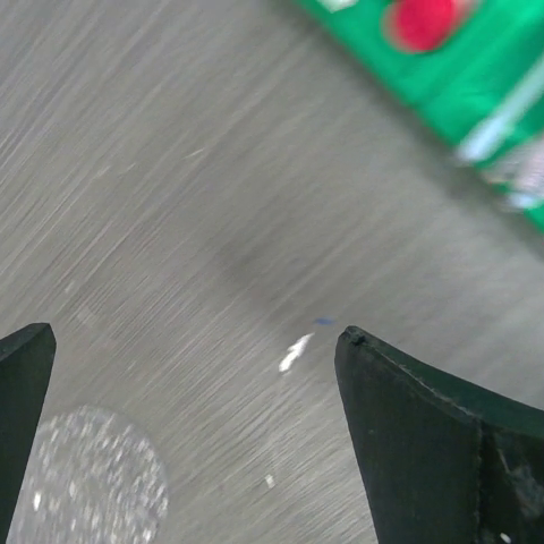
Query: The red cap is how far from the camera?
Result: About 23.3 centimeters.
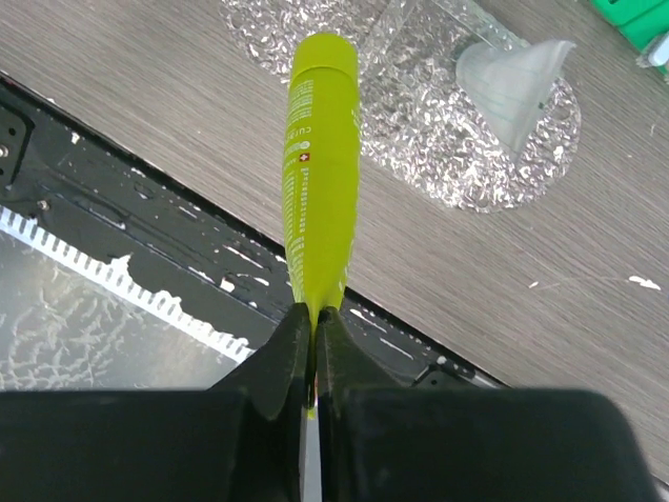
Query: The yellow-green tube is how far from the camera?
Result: About 15.8 centimeters.
